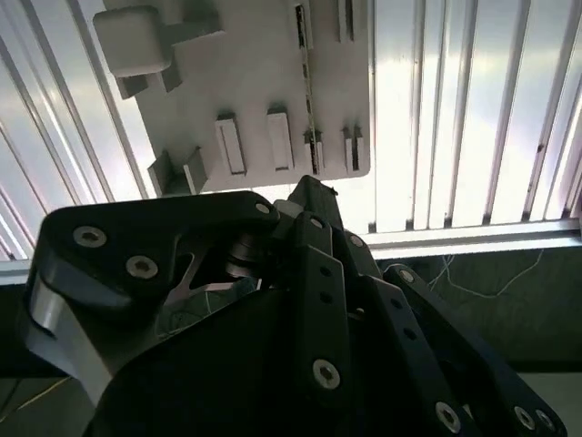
The camera's distance to pixel [232, 30] comes out to 29 centimetres.
Along the camera's viewing axis, the grey holder plate @ [246, 74] is 31 centimetres out.
The z-distance from the camera to pixel [45, 176] is 38 centimetres.
The image puts pixel [15, 49] at a depth of 31 centimetres.
When pixel [424, 299] and pixel [116, 274] are compared by camera distance, the farther is pixel [424, 299].
Pixel [158, 244] appears at a camera distance of 8 centimetres.
Along the camera's viewing axis, pixel [543, 120] is 32 centimetres out.
